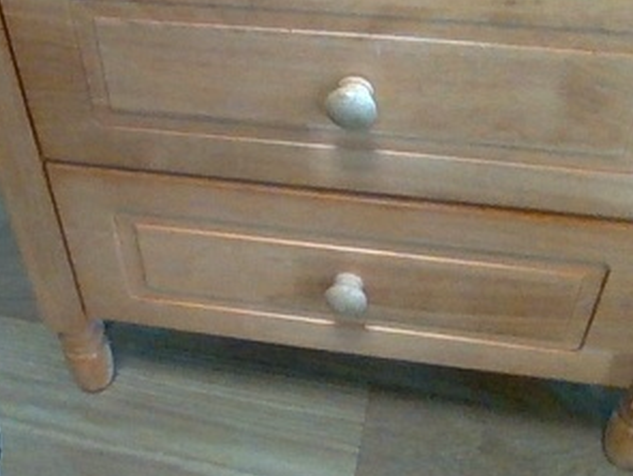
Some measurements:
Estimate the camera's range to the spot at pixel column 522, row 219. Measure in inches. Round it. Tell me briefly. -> Depth: 19 in.
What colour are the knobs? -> The knobs are a pale greyish cream colour.
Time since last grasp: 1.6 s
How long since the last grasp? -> It has been 1.6 s since the last grasp.
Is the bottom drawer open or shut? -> The bottom drawer is shut.
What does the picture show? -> It shows the lower part of a wooden cabinet with round knobs and short turned legs, standing on a wood-look floor.
